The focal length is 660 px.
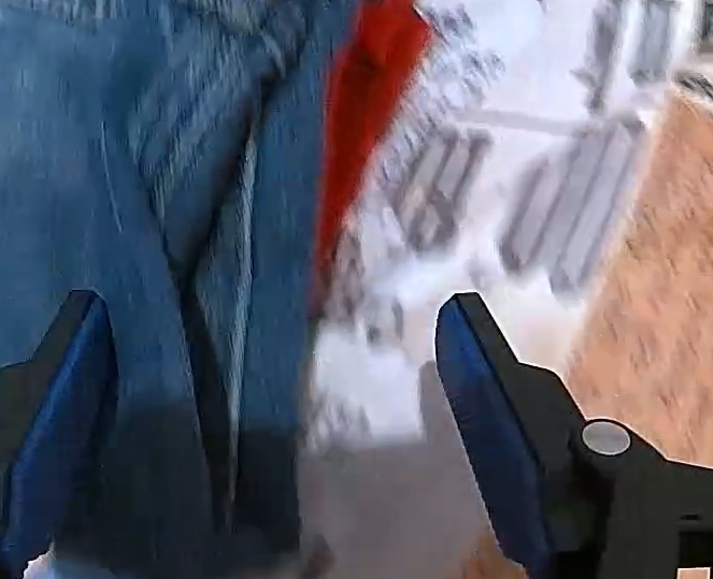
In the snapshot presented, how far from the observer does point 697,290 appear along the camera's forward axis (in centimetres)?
15.3

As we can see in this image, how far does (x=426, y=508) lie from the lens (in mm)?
145

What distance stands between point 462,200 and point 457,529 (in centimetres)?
8.6

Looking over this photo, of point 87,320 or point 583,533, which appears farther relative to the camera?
point 87,320

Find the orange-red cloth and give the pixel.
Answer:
[375, 67]

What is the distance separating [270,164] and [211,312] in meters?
0.04

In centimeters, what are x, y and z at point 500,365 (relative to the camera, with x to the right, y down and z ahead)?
(2.2, 1.2, 9.8)

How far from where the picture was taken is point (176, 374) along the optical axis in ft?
0.41

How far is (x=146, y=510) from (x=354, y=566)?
4.8cm

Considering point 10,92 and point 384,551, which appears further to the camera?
point 384,551

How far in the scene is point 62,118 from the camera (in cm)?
12.0

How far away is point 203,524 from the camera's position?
0.13 metres

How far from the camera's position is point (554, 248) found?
16.5cm

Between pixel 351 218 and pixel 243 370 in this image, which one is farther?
pixel 351 218

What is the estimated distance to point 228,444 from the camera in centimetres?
13.4

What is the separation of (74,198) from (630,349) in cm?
12.9

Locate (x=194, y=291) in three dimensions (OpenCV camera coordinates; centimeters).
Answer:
(-3.3, 0.1, 13.5)

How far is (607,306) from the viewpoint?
15.6 centimetres
